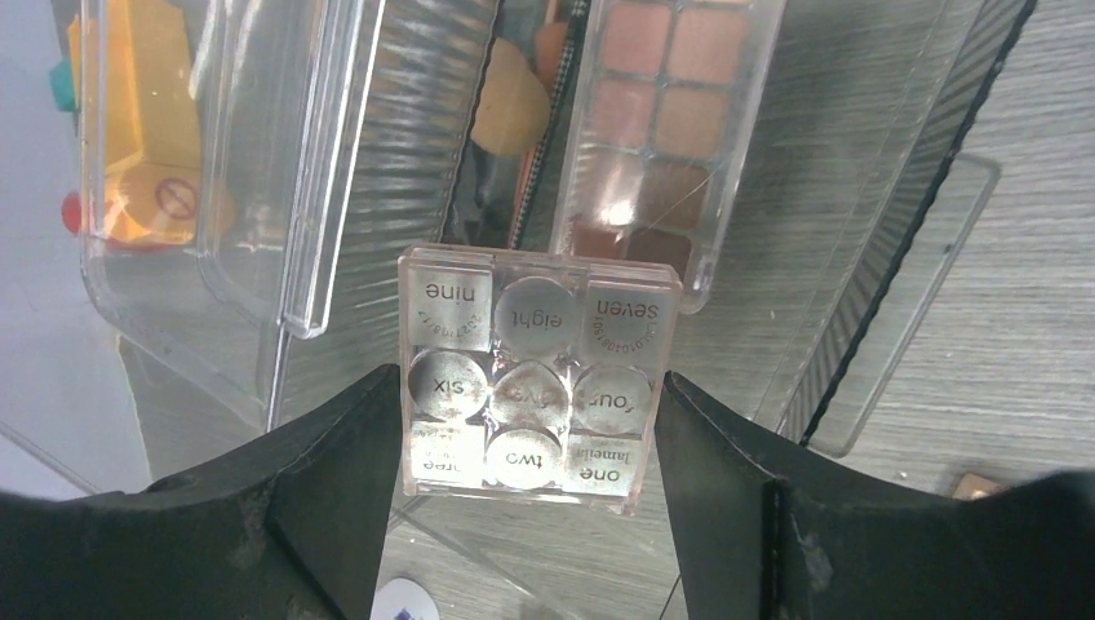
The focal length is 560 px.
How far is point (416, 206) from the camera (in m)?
0.254
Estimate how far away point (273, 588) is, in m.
0.073
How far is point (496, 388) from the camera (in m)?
0.136
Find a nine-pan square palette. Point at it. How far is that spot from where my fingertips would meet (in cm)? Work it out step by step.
Where the fingertips would meet: at (529, 384), depth ≈ 14.9 cm
Nine-pan square palette: at (674, 61), depth ≈ 16.5 cm
Forward = object depth - fingertip depth = 16.5 - 14.9 = 1.6 cm
Right of the fingertips ≈ 4.3 cm
Down from the fingertips ≈ -9.4 cm
Distance = sqrt(forward^2 + right^2 + down^2) = sqrt(1.6^2 + 4.3^2 + (-9.4)^2) = 10.5 cm
